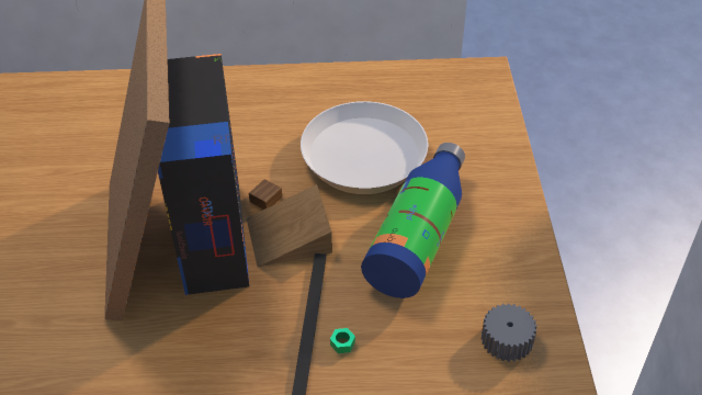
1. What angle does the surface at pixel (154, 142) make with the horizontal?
90 degrees.
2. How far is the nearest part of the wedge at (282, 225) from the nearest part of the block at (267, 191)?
0.004 meters.
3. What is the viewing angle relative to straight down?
44 degrees.
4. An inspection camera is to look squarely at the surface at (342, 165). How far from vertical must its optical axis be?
0 degrees.
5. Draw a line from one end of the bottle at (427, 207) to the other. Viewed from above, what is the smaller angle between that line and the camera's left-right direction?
67 degrees.
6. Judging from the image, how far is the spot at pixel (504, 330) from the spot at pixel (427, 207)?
0.135 meters.
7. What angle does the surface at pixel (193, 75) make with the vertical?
90 degrees.
